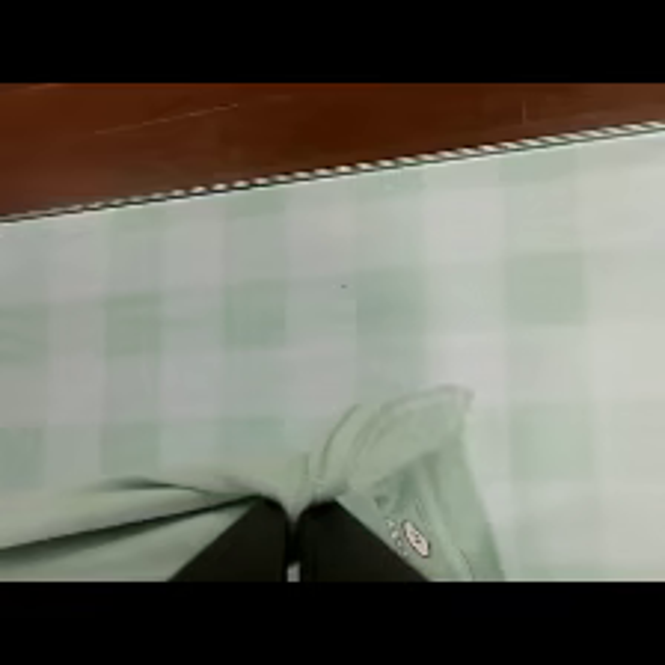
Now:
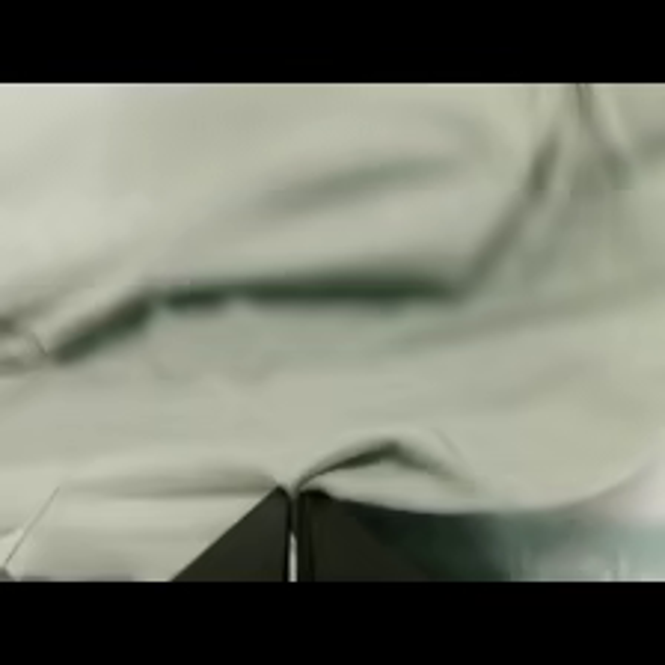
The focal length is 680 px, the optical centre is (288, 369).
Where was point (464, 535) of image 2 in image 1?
out of view
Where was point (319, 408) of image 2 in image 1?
out of view
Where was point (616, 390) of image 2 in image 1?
out of view
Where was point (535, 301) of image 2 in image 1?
out of view
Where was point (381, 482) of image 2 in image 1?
out of view
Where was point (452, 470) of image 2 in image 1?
out of view
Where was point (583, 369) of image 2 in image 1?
out of view
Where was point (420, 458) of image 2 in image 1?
out of view
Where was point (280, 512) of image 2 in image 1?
on the gripper
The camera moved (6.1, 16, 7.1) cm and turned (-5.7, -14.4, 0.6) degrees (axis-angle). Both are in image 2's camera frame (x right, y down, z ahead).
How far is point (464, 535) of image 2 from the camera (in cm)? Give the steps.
In image 1: out of view, so can't triangulate
Depth ≈ 29.2 cm
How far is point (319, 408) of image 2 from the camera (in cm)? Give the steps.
In image 1: out of view, so can't triangulate
Depth ≈ 33.1 cm
